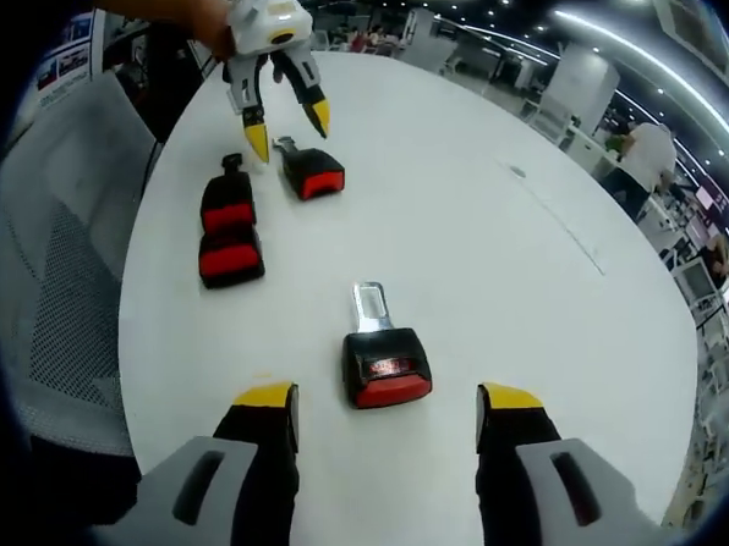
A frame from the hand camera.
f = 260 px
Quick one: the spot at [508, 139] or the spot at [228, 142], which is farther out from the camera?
the spot at [508, 139]
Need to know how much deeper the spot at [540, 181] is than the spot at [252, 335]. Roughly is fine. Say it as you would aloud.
two hundred eighty-seven millimetres
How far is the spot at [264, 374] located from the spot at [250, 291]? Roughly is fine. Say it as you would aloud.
seventy millimetres
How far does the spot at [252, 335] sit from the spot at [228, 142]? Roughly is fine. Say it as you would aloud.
three hundred forty-three millimetres
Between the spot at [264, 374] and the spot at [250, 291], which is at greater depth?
the spot at [250, 291]
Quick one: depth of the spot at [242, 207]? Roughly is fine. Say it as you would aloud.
two hundred four millimetres
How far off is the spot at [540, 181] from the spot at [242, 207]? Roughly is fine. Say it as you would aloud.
five hundred eighty-one millimetres
